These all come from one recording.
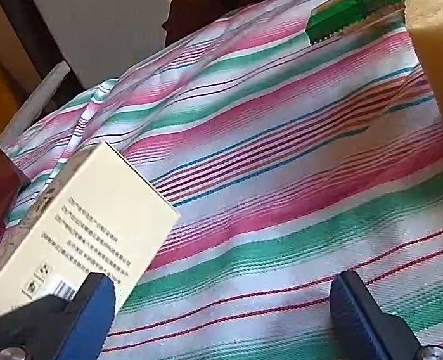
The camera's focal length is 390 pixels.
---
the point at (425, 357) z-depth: 73 mm
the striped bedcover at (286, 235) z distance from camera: 150 mm
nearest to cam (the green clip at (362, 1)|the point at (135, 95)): the green clip at (362, 1)
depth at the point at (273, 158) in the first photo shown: 190 mm
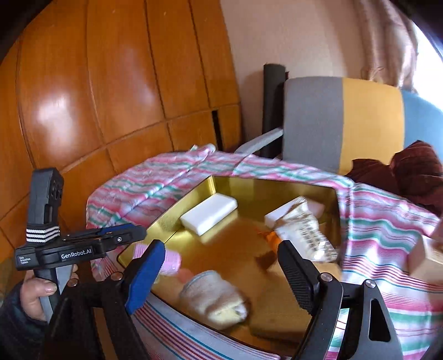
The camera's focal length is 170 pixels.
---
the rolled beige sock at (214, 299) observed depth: 146 mm
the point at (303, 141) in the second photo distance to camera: 869 mm
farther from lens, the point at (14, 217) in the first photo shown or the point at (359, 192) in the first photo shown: the point at (14, 217) in the first photo shown
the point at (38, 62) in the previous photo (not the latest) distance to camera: 1133 mm
